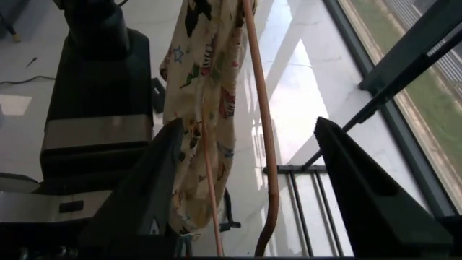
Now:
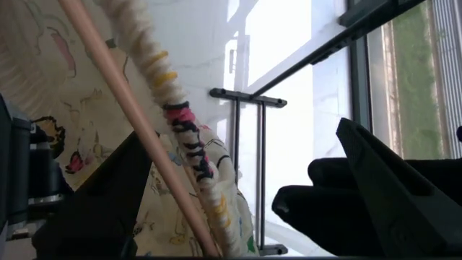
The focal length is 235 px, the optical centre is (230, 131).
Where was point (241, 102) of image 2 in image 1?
[295, 175]
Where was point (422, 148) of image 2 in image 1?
out of view
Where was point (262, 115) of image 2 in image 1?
[318, 183]
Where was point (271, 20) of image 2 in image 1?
[300, 99]
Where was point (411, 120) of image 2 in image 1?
out of view
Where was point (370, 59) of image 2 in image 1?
[405, 112]
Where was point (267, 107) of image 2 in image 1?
[321, 175]
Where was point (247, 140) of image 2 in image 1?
[311, 212]
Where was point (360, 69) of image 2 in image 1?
[398, 123]
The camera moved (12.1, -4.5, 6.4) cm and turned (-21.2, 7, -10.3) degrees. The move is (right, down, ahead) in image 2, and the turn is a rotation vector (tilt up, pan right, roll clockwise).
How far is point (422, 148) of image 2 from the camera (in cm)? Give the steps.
Match in image 1: out of view, so can't triangulate
Depth ≈ 113.1 cm
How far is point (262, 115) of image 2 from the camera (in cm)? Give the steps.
Match in image 1: (318, 183)
Lens distortion: small
Corrected for the turn = (318, 183) rotated by (21.2, -7, 10.3) degrees = (283, 107)
Disparity in x = 283 - 262 = 21 px
Pixels from centre = 283 - 230 = 53 px
Depth = (focal length · move right - pixels from centre · move ahead) / disparity = (235 · 12.1 - 53 · 6.4) / 21 = (2843.5 - 339.2) / 21 = 2504.3 / 21 = 119.3 cm
